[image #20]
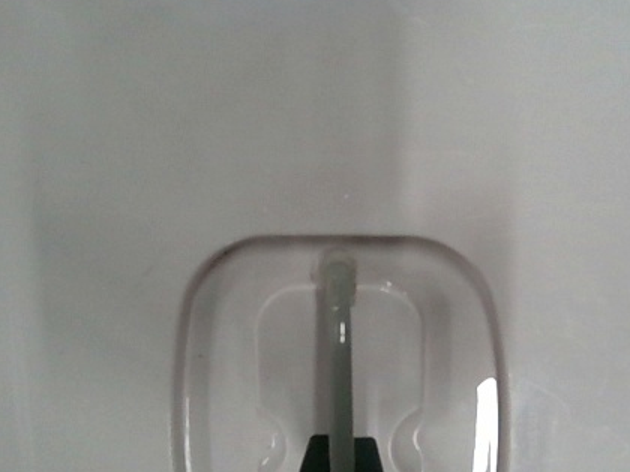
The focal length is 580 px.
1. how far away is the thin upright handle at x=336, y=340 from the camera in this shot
about 15.6 centimeters
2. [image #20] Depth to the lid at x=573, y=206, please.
about 15.0 centimeters
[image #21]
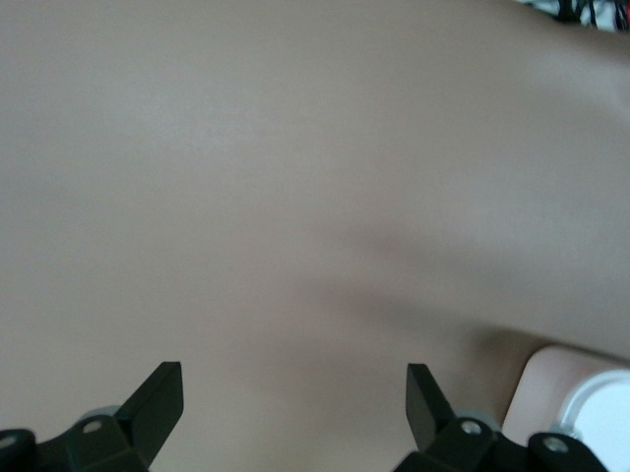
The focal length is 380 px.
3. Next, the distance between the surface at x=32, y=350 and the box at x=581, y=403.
about 80.4 centimeters
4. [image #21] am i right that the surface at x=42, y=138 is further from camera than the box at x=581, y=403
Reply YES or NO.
YES
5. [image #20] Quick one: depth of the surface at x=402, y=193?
about 15.5 centimeters
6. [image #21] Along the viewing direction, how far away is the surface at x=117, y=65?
about 55.3 centimeters
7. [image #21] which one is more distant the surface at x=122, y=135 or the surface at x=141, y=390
the surface at x=122, y=135
